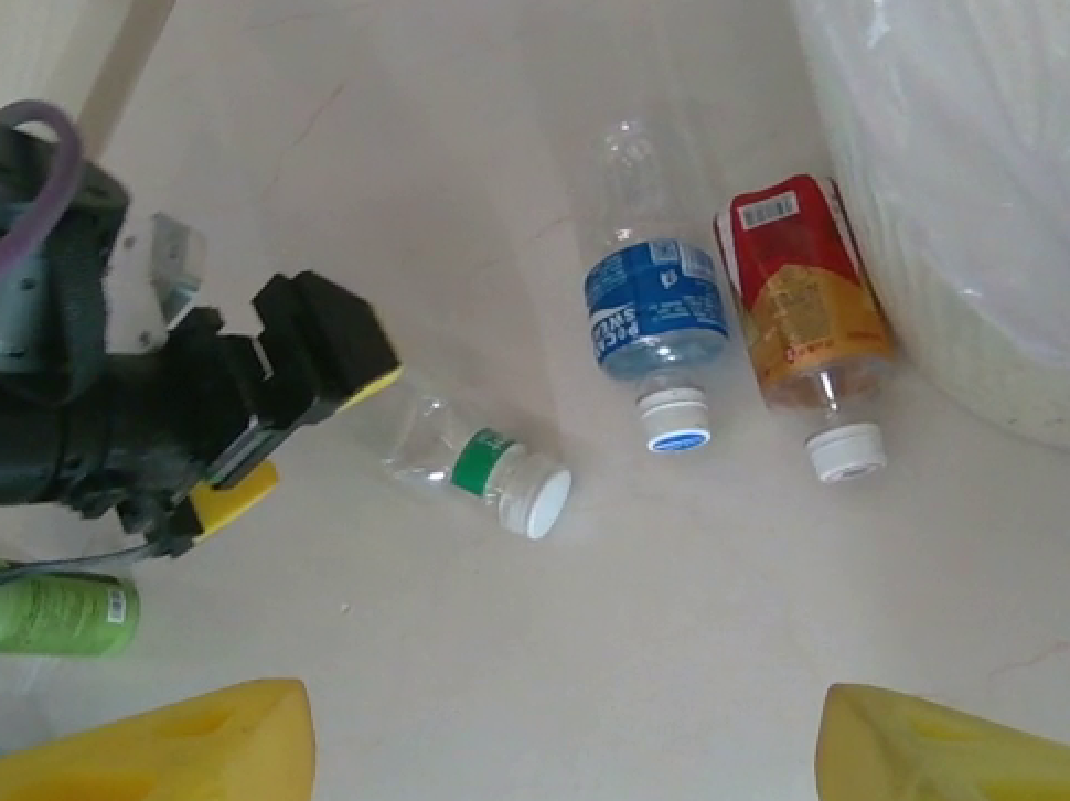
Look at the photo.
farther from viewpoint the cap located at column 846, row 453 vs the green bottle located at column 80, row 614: green bottle
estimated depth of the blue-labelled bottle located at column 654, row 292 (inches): 15.2
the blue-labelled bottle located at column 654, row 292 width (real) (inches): 2.4
